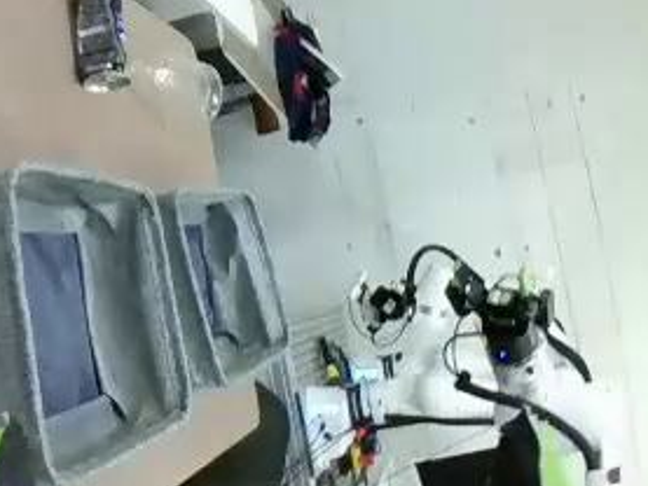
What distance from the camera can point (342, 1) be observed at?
376.6 cm

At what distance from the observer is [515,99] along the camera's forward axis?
11.944 ft

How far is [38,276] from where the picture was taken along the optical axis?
2.226 feet

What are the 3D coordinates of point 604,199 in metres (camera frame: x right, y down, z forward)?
(1.230, -0.181, 3.574)

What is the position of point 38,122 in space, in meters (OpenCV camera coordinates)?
(-0.259, -0.110, 0.739)

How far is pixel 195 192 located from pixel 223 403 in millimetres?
315

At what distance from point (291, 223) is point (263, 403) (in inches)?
78.50

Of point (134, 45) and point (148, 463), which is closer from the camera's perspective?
point (148, 463)

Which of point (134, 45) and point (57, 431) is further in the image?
point (134, 45)

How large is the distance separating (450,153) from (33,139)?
3113mm

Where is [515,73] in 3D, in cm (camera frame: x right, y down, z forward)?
(85.6, -73.8, 363.8)

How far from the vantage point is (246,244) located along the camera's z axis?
3.631ft

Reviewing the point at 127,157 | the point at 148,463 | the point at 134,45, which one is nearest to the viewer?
the point at 148,463

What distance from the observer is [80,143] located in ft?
2.68

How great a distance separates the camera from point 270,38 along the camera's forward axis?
2778 millimetres

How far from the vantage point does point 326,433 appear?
2180 mm

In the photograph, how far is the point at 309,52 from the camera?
9.469ft

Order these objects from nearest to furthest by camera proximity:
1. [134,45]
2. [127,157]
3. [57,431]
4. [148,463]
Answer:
[57,431] → [148,463] → [127,157] → [134,45]

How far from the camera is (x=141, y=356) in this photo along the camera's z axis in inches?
30.45

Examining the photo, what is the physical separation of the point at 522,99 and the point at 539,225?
554 millimetres

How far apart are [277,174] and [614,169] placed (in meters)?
1.51

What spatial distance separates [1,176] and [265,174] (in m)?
3.37
